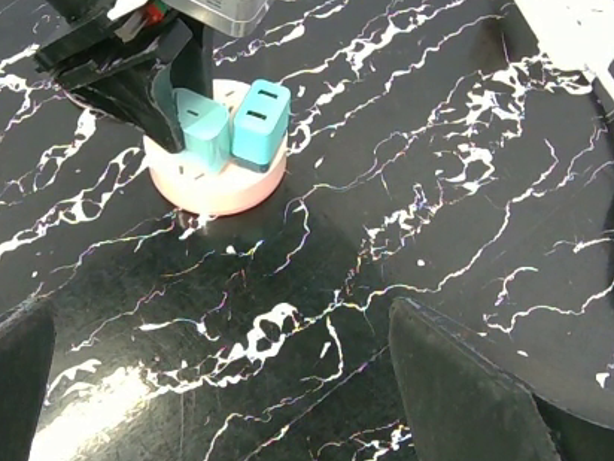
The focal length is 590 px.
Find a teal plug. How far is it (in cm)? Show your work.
Location: (261, 118)
Endpoints: (240, 164), (279, 85)
Apparent size = √((279 - 240)² + (164 - 85)²) = 88 px
Physical size ≈ 5.5 cm
Depth = focal length × physical size / apparent size = 590 × 5.5 / 88 = 36.9 cm
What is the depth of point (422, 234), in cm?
39.5
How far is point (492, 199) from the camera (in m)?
0.407
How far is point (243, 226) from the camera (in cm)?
40.4
